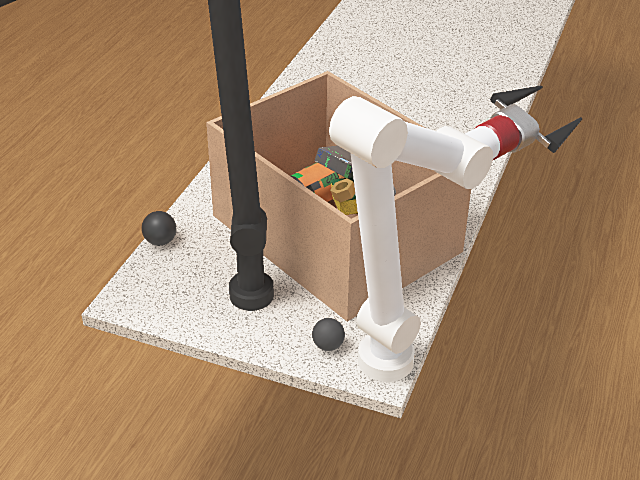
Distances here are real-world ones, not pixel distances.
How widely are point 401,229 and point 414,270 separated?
12.6 centimetres

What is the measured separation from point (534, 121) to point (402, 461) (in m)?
1.01

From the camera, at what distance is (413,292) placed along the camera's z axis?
1.83m

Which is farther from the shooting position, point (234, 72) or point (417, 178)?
point (417, 178)

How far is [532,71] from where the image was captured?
246.8cm

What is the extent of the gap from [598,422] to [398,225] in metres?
0.98

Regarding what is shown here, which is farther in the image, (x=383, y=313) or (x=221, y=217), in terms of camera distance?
(x=221, y=217)

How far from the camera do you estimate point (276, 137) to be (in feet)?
6.57

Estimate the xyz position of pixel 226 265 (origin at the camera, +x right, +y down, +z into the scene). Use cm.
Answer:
(-17.6, 4.8, 188.6)

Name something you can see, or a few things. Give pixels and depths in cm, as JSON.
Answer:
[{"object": "nut", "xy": [343, 190], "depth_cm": 177.6}, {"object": "box", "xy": [335, 160], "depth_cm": 186.0}]

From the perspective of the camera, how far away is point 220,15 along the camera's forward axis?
4.730 feet

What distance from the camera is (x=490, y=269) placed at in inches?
111.93

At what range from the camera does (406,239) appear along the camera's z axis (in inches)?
69.60

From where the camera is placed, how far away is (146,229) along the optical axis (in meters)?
1.89

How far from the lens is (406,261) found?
1804 mm

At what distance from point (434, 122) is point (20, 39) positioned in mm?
2191

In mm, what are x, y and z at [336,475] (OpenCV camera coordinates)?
(38, 535, 2279)
